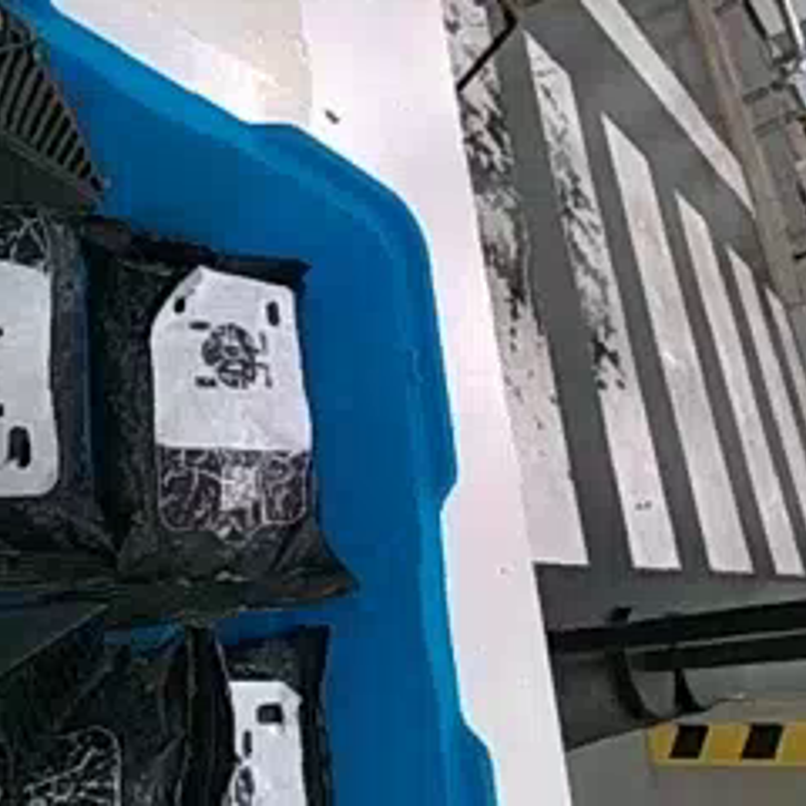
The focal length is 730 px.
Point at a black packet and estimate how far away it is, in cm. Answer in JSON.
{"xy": [203, 491], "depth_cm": 23.0}
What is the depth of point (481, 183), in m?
2.365
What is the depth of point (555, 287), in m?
2.558
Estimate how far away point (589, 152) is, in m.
3.320
